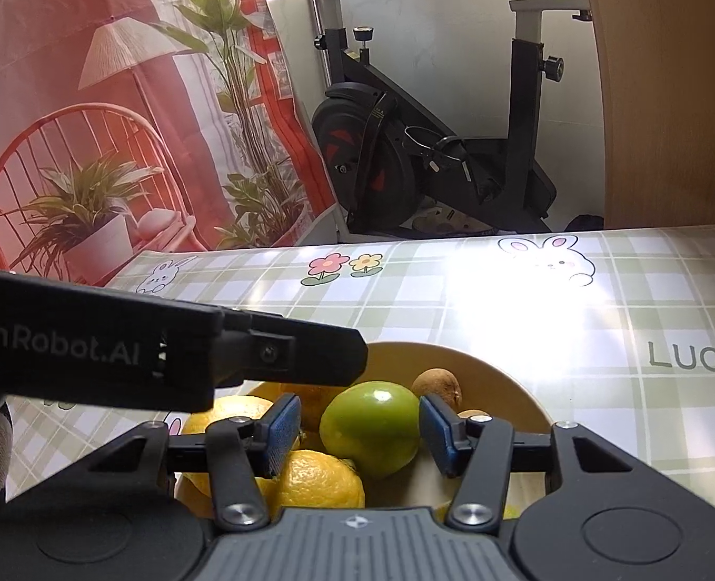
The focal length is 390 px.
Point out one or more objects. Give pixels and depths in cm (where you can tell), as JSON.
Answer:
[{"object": "exercise bike", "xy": [439, 141]}, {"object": "cream bowl", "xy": [508, 379], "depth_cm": 17.6}, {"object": "green round fruit", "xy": [373, 425], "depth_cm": 16.1}, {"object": "printed curtain", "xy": [96, 116], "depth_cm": 56.2}]

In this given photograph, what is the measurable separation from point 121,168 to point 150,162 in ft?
0.202

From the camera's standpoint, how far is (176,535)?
0.156 feet

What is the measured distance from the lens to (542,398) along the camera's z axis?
0.627ft

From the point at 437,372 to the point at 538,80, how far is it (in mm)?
722

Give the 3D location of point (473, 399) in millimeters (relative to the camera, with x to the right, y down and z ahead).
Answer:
(58, 54, 186)

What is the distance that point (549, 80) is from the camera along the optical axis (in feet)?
2.883

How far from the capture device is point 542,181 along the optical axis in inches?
32.15

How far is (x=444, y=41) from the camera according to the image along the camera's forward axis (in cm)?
101.8

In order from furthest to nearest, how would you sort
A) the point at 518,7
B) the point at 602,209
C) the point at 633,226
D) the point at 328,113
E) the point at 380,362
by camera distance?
the point at 328,113 > the point at 602,209 > the point at 518,7 > the point at 633,226 > the point at 380,362

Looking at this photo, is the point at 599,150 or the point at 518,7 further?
the point at 599,150

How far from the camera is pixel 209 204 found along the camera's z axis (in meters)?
0.812

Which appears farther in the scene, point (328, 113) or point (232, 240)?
point (328, 113)

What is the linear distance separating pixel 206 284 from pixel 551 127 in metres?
1.018

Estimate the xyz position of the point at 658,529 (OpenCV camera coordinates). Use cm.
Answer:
(4.9, 3.8, 4.1)

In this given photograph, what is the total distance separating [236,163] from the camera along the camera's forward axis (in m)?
0.884

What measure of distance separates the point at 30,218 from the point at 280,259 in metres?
0.515

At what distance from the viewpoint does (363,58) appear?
0.937 meters
